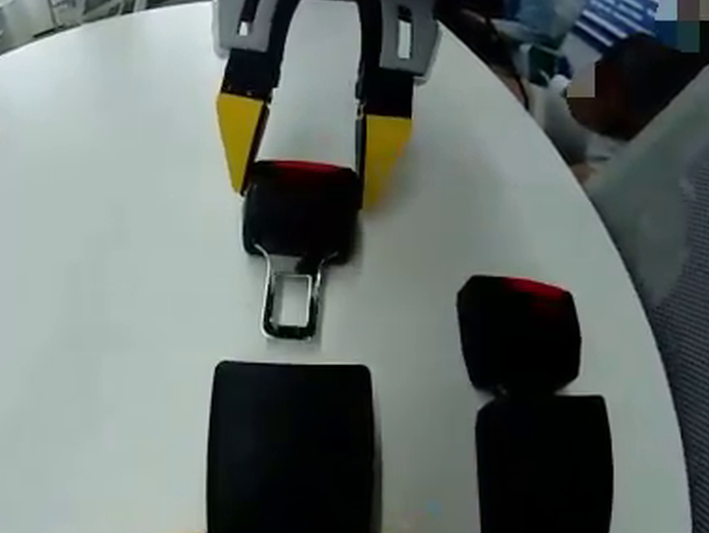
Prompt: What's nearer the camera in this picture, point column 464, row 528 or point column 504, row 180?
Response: point column 464, row 528

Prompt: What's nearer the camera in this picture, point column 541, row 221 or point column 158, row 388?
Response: point column 158, row 388

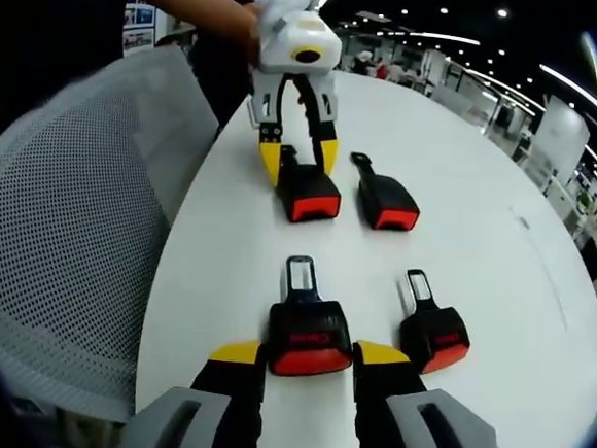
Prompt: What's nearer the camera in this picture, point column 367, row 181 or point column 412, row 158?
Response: point column 367, row 181

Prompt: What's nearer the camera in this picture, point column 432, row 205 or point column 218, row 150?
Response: point column 432, row 205

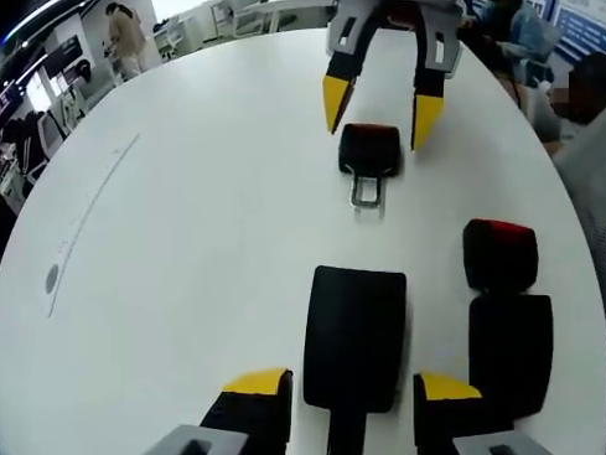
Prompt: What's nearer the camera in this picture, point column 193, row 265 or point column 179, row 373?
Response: point column 179, row 373

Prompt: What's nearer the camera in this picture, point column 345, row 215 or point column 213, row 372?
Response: point column 213, row 372

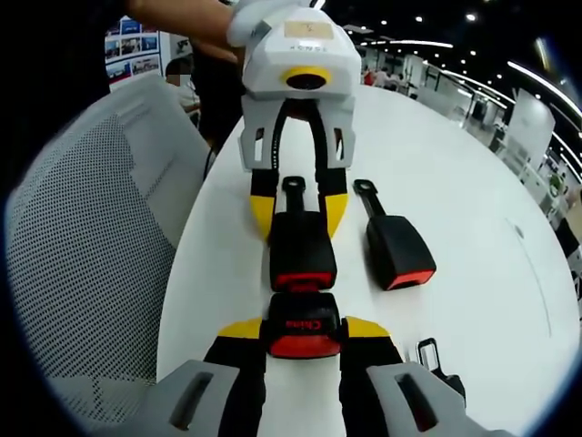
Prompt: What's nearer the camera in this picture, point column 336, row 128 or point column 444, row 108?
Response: point column 336, row 128

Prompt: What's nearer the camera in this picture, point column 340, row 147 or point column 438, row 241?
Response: point column 340, row 147

